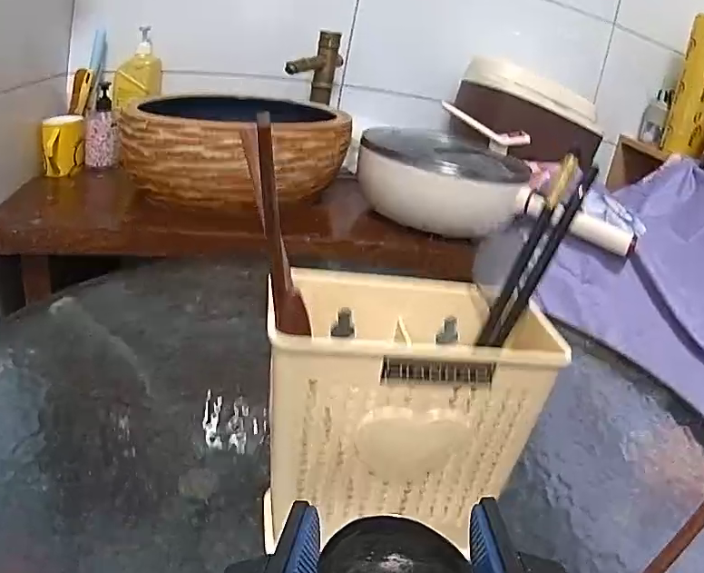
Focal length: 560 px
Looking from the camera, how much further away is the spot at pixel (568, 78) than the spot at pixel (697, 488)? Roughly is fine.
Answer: Depth difference is 78 cm.
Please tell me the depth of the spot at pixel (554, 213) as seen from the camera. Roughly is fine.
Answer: I'd estimate 29 cm.
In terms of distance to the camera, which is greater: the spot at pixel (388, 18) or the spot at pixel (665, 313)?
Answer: The spot at pixel (388, 18) is farther.
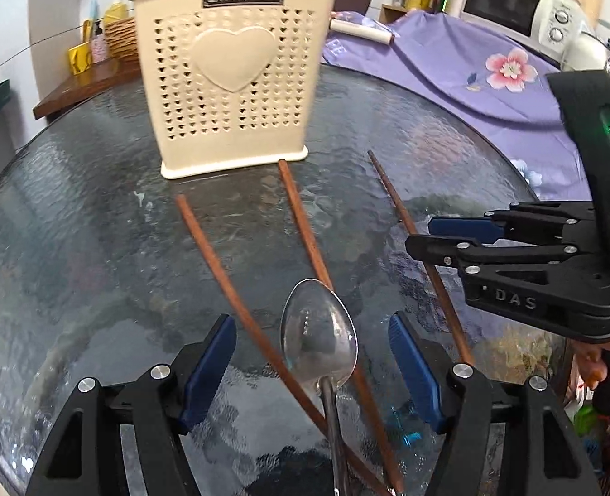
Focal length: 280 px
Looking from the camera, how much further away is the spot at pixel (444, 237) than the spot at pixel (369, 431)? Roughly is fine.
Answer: Depth difference is 4 cm.
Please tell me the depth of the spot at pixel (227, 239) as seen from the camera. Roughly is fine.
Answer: I'd estimate 18 cm.
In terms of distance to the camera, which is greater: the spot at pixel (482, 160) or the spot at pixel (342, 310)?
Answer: The spot at pixel (482, 160) is farther.
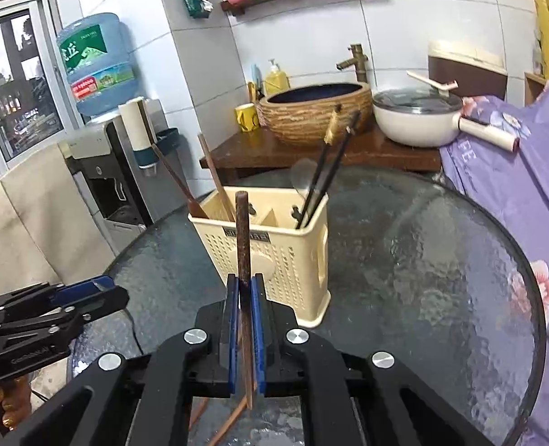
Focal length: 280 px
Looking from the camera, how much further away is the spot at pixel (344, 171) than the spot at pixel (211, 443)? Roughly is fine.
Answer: Depth difference is 45 cm.
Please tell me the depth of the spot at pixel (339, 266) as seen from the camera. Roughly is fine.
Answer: I'd estimate 41 cm.
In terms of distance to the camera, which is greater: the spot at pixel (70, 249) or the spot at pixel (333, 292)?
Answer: The spot at pixel (70, 249) is farther.
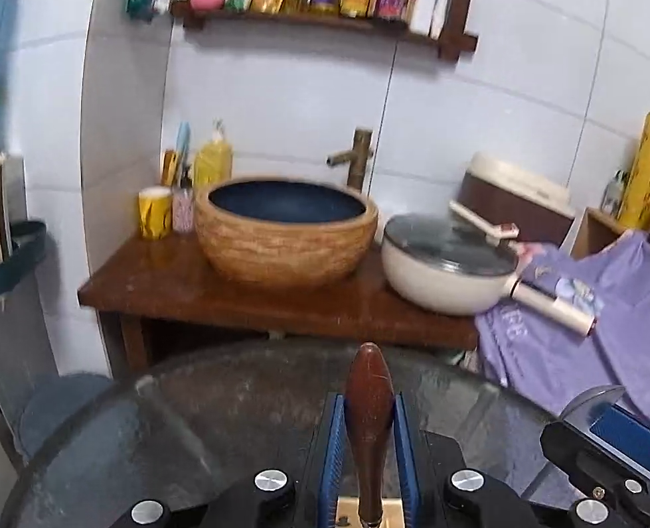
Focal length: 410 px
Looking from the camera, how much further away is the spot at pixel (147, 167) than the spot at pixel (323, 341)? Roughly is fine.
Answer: Depth difference is 32 cm.
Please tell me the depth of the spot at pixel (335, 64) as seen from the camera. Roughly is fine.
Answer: I'd estimate 96 cm.
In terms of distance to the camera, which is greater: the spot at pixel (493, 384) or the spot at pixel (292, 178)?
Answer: The spot at pixel (292, 178) is farther.
